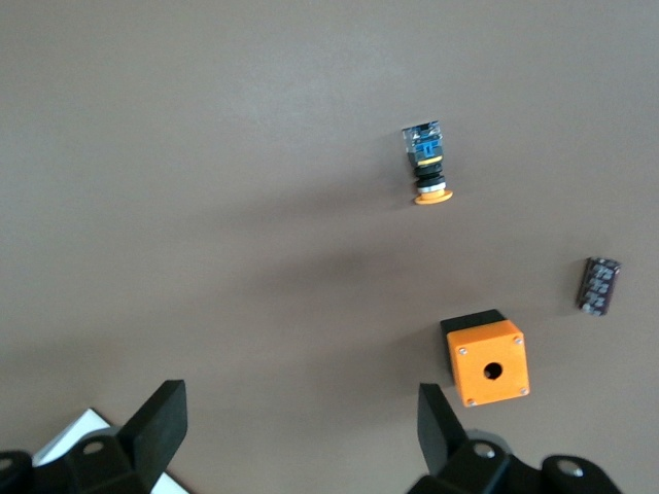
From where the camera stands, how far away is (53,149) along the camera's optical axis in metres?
0.42

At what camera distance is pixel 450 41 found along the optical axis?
0.40 meters

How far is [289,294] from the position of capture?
1.540 feet

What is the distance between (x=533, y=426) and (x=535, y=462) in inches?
2.32

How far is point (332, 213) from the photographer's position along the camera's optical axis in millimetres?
443

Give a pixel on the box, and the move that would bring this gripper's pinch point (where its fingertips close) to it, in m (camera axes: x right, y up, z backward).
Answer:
[487,361], offset (0.177, -0.062, -0.261)

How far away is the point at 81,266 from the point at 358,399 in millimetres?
371

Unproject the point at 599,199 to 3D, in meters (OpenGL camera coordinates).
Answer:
(0.299, 0.055, -0.442)

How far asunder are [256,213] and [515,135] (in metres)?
0.29

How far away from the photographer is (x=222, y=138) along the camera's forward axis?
421mm

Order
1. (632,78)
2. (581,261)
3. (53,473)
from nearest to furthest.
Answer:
(53,473) → (632,78) → (581,261)

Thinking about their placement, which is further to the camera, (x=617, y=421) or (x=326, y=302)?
(x=617, y=421)

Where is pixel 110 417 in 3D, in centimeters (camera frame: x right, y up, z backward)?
(-28.8, -21.9, -51.3)

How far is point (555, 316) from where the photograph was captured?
1.576 ft

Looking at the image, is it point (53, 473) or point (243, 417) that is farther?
point (243, 417)

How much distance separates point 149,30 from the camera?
39.2 centimetres

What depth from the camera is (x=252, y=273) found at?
0.46 m

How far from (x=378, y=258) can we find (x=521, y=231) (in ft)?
0.54
